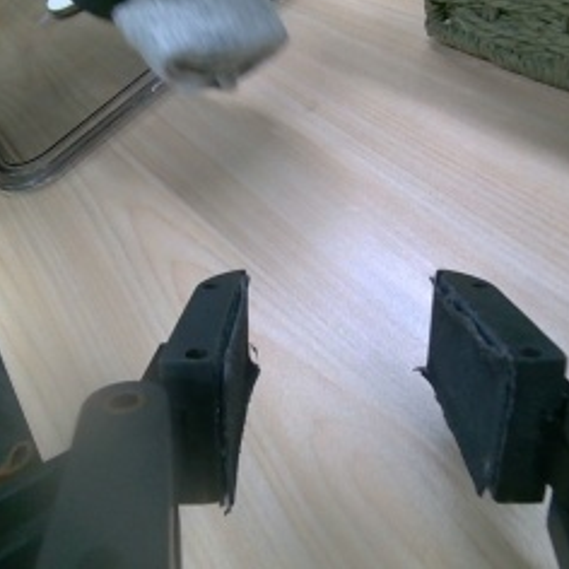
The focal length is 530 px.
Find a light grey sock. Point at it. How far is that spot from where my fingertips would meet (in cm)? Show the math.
Where the fingertips would meet: at (336, 308), depth: about 11.2 cm
Light grey sock: at (201, 32), depth: about 15.0 cm
Forward = object depth - fingertip depth = 15.0 - 11.2 = 3.8 cm
Right of the fingertips: about -3.6 cm
Down from the fingertips: about -7.7 cm
Total distance = sqrt(forward^2 + right^2 + down^2) = sqrt(3.8^2 + (-3.6)^2 + (-7.7)^2) = 9.3 cm
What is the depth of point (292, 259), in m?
0.171
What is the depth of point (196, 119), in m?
0.228
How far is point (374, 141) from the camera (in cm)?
18.6
